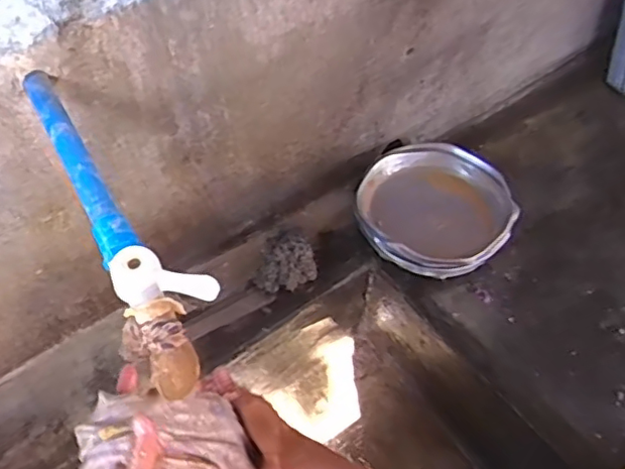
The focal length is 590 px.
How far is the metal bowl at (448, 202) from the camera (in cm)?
81.4
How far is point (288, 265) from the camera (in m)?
0.766
